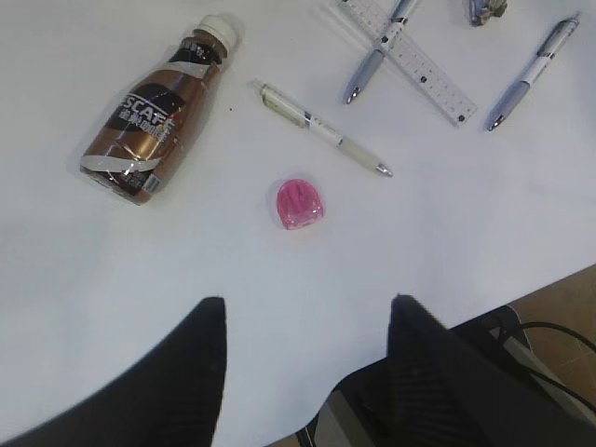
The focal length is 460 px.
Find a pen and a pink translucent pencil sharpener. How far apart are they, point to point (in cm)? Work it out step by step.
Pen: pixel (274, 98), depth ≈ 40.4 cm
Pink translucent pencil sharpener: pixel (301, 209), depth ≈ 38.7 cm
Difference in the image plane ≈ 10.1 cm
Depth difference = 40.4 − 38.7 = 1.7 cm
Straight-line distance = √(difference in the image plane² + depth difference²) = √(10.1² + 1.7²) = 10.2 cm
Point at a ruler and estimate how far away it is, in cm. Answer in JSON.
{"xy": [450, 98], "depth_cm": 42.3}
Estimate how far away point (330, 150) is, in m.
0.411
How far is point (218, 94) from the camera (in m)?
0.410
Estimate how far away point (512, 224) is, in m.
0.415
